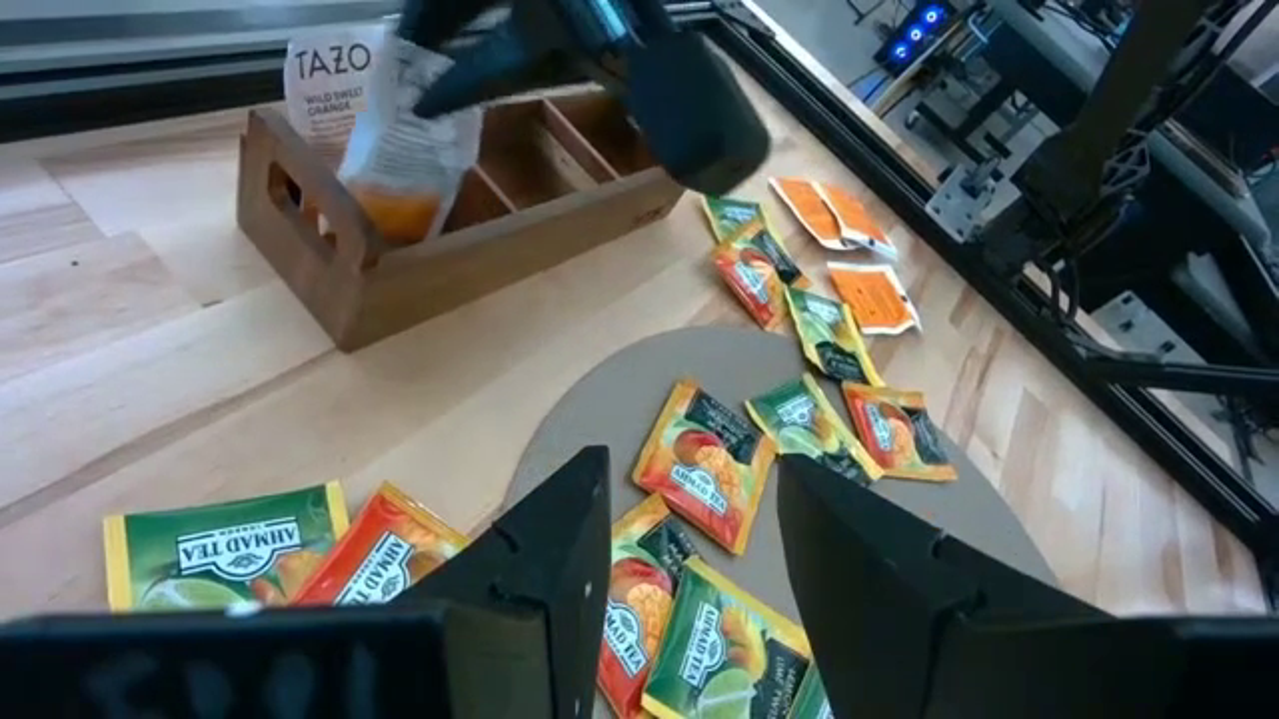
### Would swinging the camera left bring the wooden caddy closer to the middle of the image?
A: yes
B: no
A

### With y growing downward, would a filter keeping objects whose y is greater than the y of the white TAZO sachet @ 330,52 keep the wooden caddy?
A: yes
B: no
A

### If objects were handed over in order from the top of the image to the bottom, which of the wooden caddy or the orange tea sachet @ 708,456 would be handed over last?
A: the orange tea sachet
B: the wooden caddy
A

### In a per-half count of items, which half's total, left or right, does the wooden caddy add to?
A: right
B: left
B

### If pixel rows were numbered from the bottom of the photo upward, which of the orange tea sachet @ 708,456 or the white TAZO sachet @ 330,52 would sit on a higher-numbered row?
A: the orange tea sachet
B: the white TAZO sachet
B

